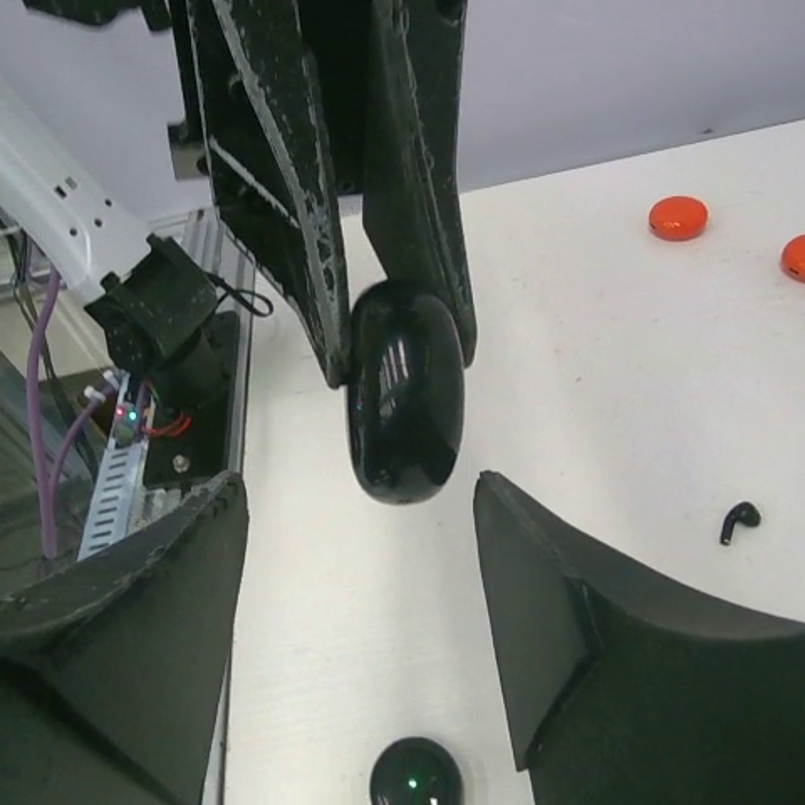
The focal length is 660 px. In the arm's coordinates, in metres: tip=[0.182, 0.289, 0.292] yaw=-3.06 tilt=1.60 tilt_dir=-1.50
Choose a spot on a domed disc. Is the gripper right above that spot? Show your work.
Domed disc: at (415, 777)
Spot straight below the gripper: (361, 484)
Offset right in the picture ≈ -0.027 m (as if seen from straight overhead; perspective puts the point's pixel right of the landing spot)
Offset up in the picture ≈ -0.007 m
Picture right, in the arm's axes = (cos(yaw), sin(yaw)) = (cos(-3.06), sin(-3.06)) = (-0.997, -0.082)
Picture up, in the arm's axes = (-sin(yaw), cos(yaw)) = (0.082, -0.997)
Move = offset right * picture right + offset up * picture up = -0.027 * (-0.997, -0.082) + (-0.007) * (0.082, -0.997) = (0.026, 0.009) m
New position = tip + move = (0.182, 0.289) + (0.026, 0.009) = (0.208, 0.298) m
Length of the move = sqrt(0.026^2 + 0.009^2) = 0.028 m
Lined up (within 0.02 m)? 0.028 >= 0.02, so no
